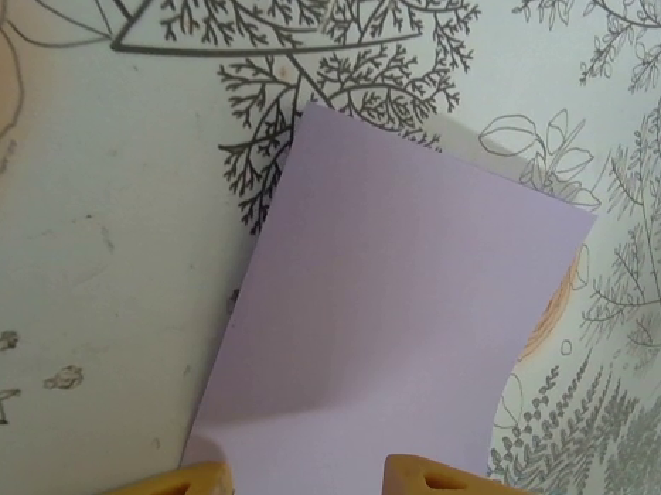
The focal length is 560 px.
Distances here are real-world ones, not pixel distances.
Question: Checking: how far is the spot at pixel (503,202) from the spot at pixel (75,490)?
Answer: About 9.5 centimeters

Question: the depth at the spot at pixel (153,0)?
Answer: About 6.2 centimeters

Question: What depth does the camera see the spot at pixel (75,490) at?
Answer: About 7.2 centimeters

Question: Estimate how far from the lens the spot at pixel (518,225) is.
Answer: About 12.6 centimeters

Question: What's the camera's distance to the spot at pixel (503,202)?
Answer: About 11.9 centimeters

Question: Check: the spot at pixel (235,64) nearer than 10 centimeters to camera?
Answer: Yes

